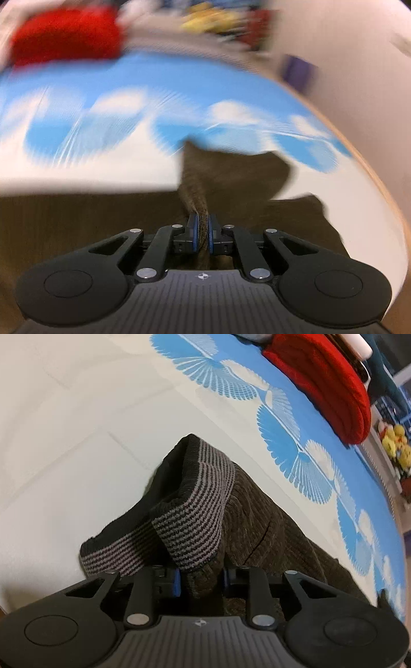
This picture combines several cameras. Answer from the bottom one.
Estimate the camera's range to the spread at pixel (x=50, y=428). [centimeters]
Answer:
17.1cm.
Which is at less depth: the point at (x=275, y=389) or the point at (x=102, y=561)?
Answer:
The point at (x=102, y=561).
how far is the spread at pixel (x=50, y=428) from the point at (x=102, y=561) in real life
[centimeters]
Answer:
15.6cm.
